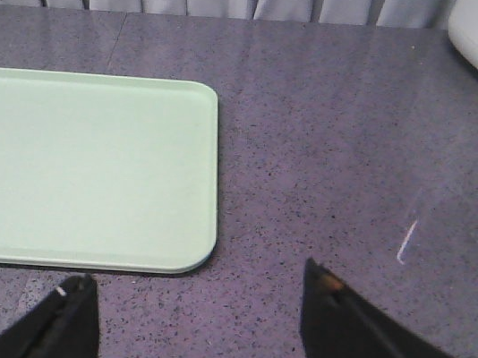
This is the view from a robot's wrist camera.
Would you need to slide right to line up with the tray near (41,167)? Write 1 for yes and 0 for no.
0
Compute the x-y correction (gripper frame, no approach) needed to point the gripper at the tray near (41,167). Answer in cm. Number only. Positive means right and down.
(-13.7, 5.5)
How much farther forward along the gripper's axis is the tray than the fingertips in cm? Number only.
27.8
